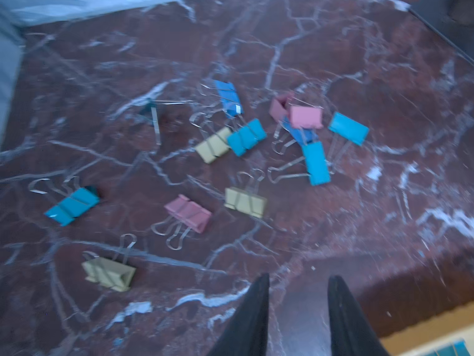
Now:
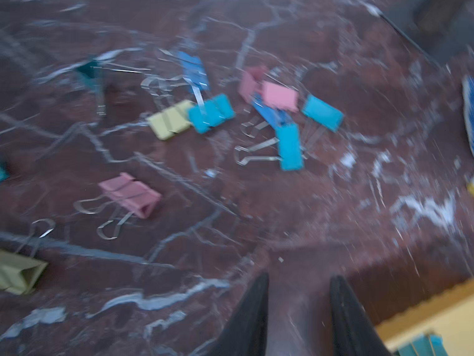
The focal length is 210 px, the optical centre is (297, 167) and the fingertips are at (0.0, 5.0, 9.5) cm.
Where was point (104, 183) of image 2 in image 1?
[168, 205]
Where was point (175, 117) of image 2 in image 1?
[217, 142]
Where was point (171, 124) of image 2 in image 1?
[214, 149]
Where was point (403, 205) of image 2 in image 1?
[430, 217]
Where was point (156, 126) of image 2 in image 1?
[202, 152]
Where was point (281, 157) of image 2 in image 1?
[309, 173]
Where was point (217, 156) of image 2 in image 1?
[253, 175]
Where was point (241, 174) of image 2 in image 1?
[275, 191]
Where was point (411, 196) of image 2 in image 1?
[439, 208]
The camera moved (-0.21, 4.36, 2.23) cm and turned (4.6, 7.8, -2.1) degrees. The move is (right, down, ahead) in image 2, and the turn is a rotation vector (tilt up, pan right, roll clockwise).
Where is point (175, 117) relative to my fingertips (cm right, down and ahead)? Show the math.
Same point in image 1: (217, 142)
Lens distortion: small
With the camera's turn undone = (217, 142) rotated by (-4.6, -7.8, 2.1) degrees = (184, 154)
Parallax in y = 154 - 117 = 37 px
Pixels from centre = 154 - 167 = -13 px
Depth = (focal length × move down - pixels from centre × move ahead) / parallax = (210 × 4.36 - (-13) × 2.23) / 37 = (915.6 - (-28.99)) / 37 = 944.59 / 37 = 25.5 cm
Right of the camera ≈ -14.9 cm
Down from the camera ≈ -5.7 cm
From the fingertips = (right, down, depth) - fingertips = (-14.9, -5.7, 25.5) - (0.0, 5.0, 9.5) = (-14.9, -10.7, 16.0) cm
Between the fingers? no
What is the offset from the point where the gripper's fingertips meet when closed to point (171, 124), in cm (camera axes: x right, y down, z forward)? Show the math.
Same point in image 1: (214, 149)
Lens distortion: small
With the camera's turn undone = (214, 149) rotated by (-4.6, -7.8, 2.1) degrees = (180, 162)
Parallax in y = 162 - 124 = 38 px
Pixels from centre = 162 - 167 = -5 px
Depth = (focal length × move down - pixels from centre × move ahead) / parallax = (210 × 4.36 - (-5) × 2.23) / 38 = (915.6 - (-11.15)) / 38 = 926.75 / 38 = 24.4 cm
Right of the camera ≈ -14.7 cm
Down from the camera ≈ -4.7 cm
From the fingertips = (right, down, depth) - fingertips = (-14.7, -4.7, 24.4) - (0.0, 5.0, 9.5) = (-14.7, -9.7, 14.9) cm
Between the fingers? no
